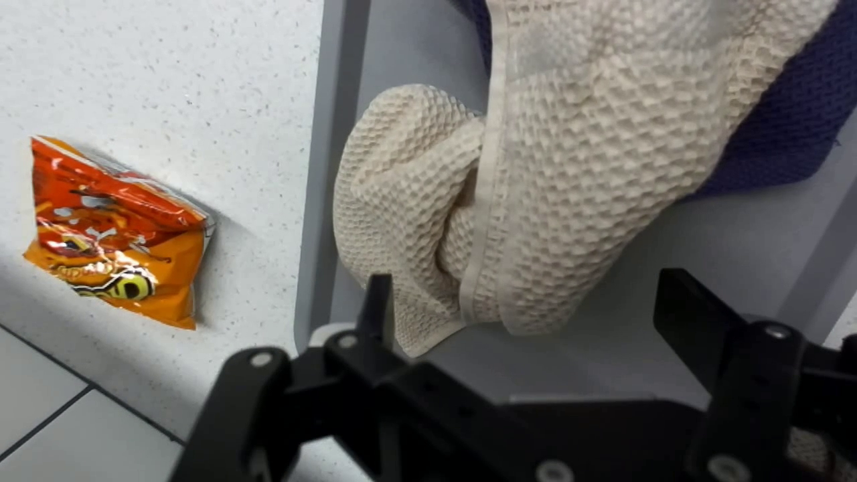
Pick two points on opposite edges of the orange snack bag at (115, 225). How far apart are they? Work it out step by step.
Real size: about 8.7 cm
Endpoints: (86, 296), (138, 173)
Apparent size = sqrt((138 - 86)^2 + (296 - 173)^2) = 134 px
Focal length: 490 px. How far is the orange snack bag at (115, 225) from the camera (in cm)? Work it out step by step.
Distance from the camera = focal length * real size / apparent size = 490 * 8.7 / 134 = 31.8 cm
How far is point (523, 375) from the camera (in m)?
0.33
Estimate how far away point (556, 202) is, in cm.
15.5
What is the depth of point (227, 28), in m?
0.29
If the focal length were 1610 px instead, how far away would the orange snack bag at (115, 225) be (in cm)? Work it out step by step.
Distance from the camera = focal length * real size / apparent size = 1610 * 8.7 / 134 = 104.5 cm
